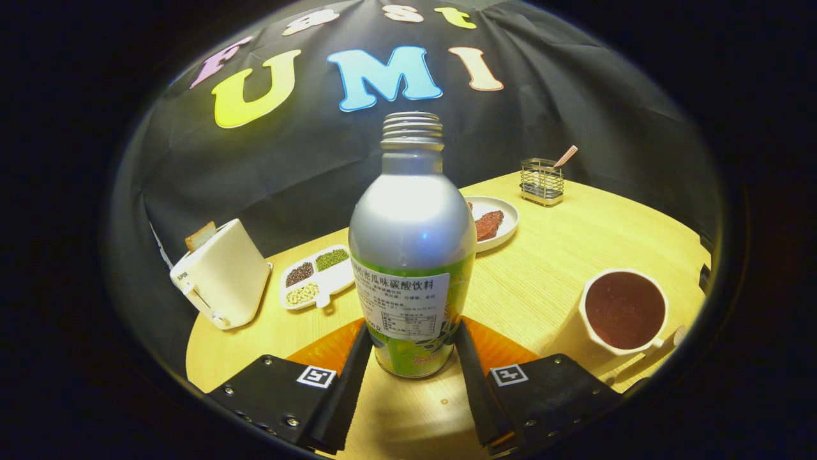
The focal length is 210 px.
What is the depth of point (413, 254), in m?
0.077
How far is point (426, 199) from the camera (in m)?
0.079
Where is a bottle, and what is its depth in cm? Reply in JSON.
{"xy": [412, 230], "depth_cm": 7.6}
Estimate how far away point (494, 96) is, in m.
0.575
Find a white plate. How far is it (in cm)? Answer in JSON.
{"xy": [486, 203], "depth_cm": 41.1}
